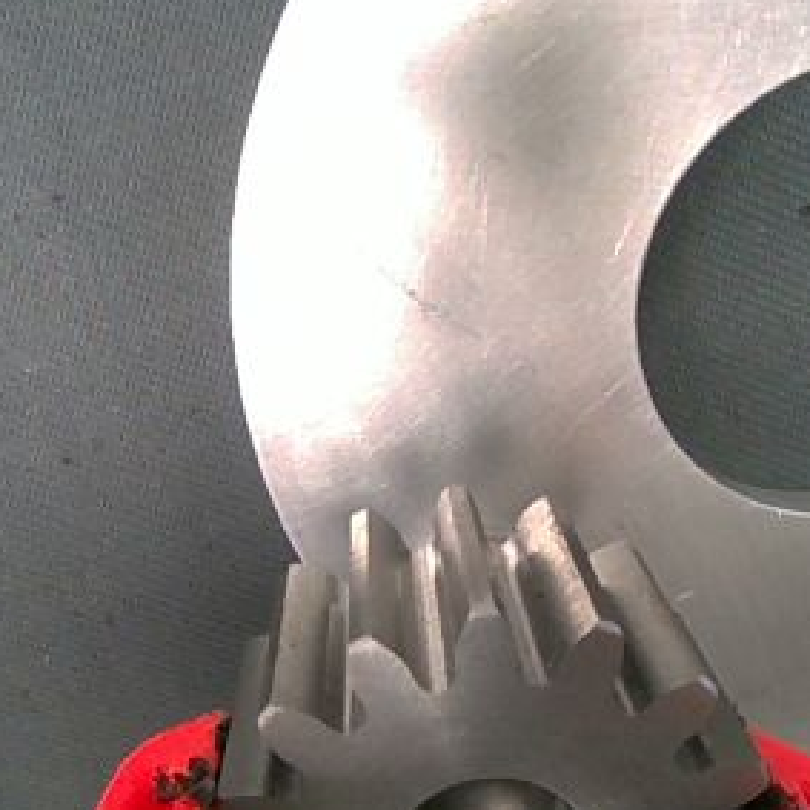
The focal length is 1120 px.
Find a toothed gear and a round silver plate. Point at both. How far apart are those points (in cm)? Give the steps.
Toothed gear: at (493, 768), depth ≈ 7.9 cm
Round silver plate: at (525, 32), depth ≈ 11.1 cm
Difference across the image ≈ 6.6 cm
Depth difference = 11.1 - 7.9 = 3.2 cm
Distance = √(difference across the image² + depth difference²) = √(6.6² + 3.2²) = 7.3 cm
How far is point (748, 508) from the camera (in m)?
0.132
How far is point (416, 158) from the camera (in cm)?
11.5
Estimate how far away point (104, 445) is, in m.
0.132
